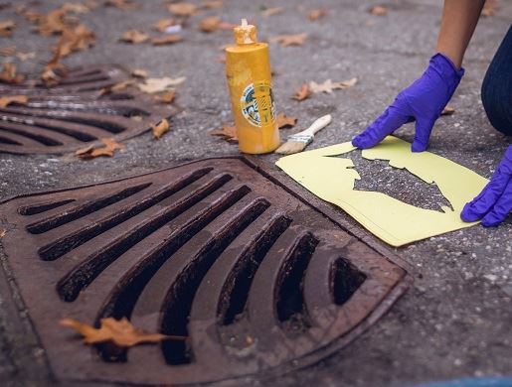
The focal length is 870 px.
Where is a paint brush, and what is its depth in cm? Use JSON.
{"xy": [303, 137], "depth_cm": 134.3}
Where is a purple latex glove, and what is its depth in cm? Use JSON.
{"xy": [417, 105], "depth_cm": 125.6}
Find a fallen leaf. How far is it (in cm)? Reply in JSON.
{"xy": [114, 332], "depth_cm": 93.8}
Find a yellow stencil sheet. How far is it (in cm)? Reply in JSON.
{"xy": [379, 203], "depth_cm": 114.5}
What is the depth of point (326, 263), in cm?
103.3
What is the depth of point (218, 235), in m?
1.099
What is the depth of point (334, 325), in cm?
94.8
